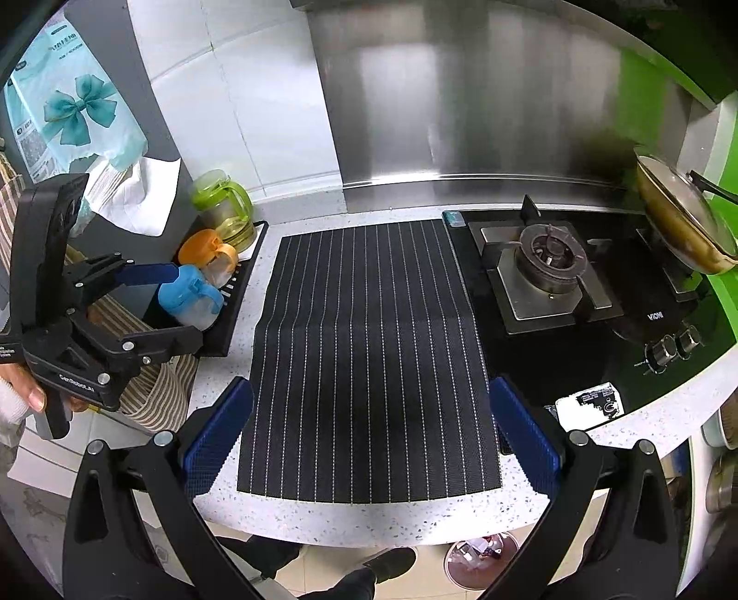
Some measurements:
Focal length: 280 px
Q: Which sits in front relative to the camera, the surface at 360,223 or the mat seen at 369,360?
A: The mat seen at 369,360
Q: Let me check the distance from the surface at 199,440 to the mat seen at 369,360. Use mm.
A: Approximately 285 millimeters
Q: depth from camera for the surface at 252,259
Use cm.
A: Approximately 48.7 centimeters
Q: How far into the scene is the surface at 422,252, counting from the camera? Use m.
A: Approximately 0.446 meters
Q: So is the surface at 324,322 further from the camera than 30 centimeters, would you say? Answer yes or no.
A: Yes
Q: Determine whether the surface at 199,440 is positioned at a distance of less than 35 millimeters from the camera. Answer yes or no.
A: No
